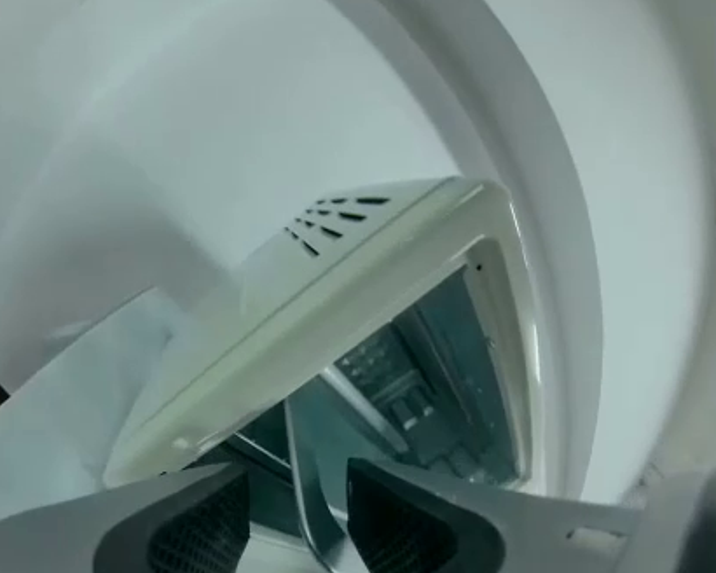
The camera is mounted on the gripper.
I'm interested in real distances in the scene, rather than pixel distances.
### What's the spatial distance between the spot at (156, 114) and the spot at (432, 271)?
0.568 m.

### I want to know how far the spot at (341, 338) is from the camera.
0.099 m.

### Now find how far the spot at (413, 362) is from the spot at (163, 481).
0.411 m.

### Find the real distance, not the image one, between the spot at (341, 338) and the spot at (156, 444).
0.104 m.

